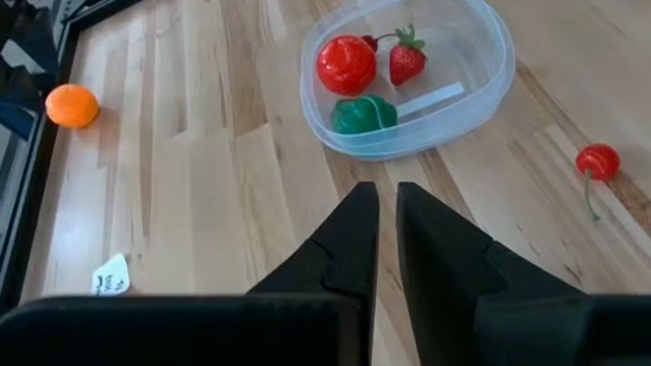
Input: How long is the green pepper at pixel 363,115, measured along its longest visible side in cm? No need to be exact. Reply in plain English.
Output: My estimate is 5 centimetres.
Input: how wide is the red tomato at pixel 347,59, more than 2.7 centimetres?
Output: Yes.
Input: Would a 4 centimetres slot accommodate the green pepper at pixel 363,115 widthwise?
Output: Yes.
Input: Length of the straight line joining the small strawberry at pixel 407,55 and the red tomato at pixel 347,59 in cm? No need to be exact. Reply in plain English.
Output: roughly 5 centimetres
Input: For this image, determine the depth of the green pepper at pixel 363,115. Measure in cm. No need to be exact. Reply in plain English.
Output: Roughly 36 centimetres from the viewpoint.
